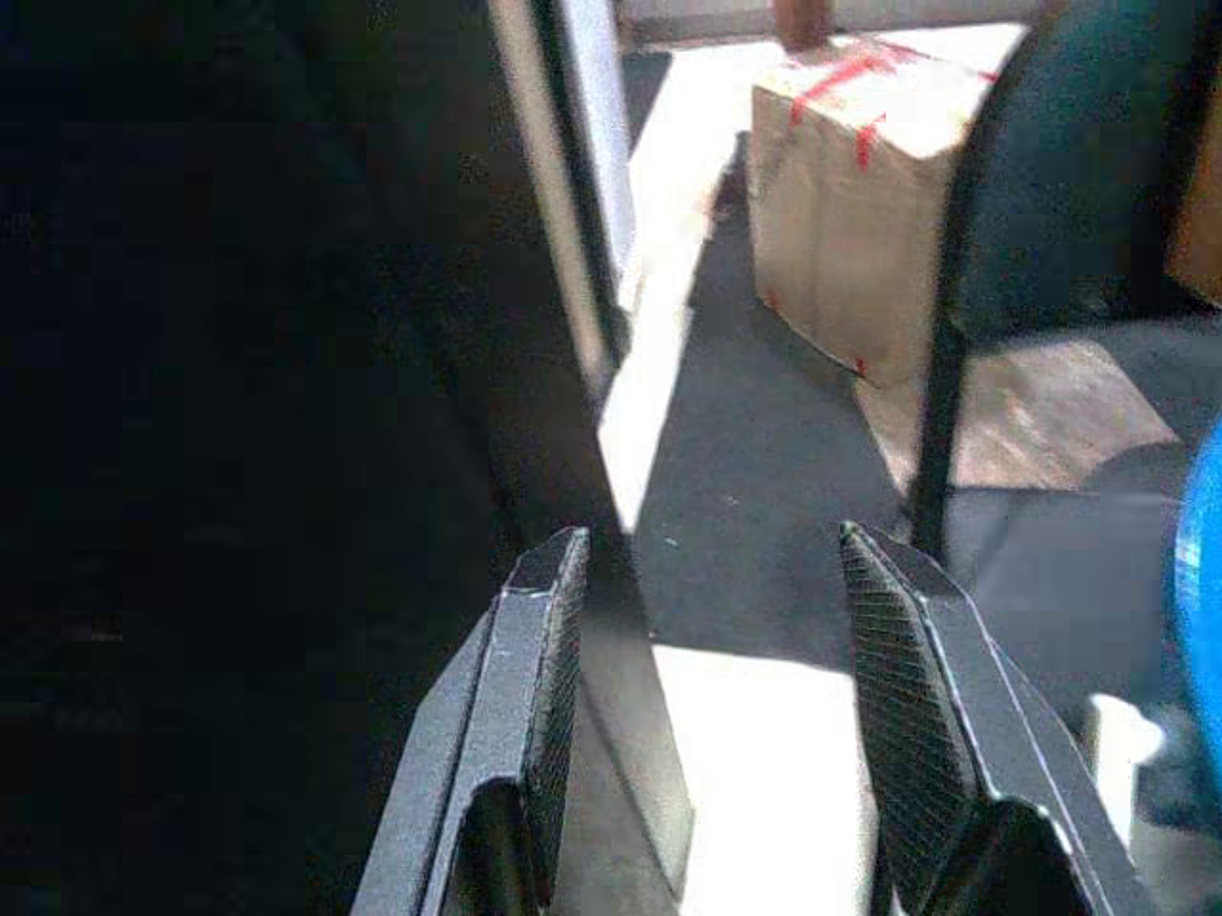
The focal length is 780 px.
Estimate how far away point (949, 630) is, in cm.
8.1
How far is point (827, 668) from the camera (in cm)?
82.3
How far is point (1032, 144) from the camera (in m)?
0.34
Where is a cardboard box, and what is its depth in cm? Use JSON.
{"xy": [860, 124], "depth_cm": 84.3}
